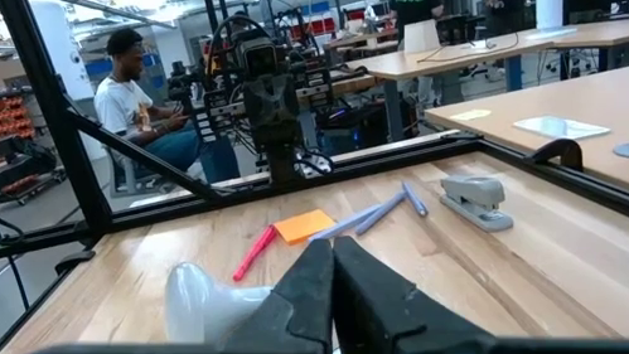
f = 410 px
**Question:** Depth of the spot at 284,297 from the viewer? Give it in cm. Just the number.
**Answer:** 7.1

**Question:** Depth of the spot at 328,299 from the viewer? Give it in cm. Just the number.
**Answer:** 7.2

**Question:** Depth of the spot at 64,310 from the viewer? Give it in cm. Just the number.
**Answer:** 49.1

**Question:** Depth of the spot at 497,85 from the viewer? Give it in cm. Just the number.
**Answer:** 325.3

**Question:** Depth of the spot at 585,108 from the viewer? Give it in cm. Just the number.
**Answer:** 92.0

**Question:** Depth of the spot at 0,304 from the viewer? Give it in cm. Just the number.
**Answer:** 239.1

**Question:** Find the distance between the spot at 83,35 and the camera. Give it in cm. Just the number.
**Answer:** 445.8

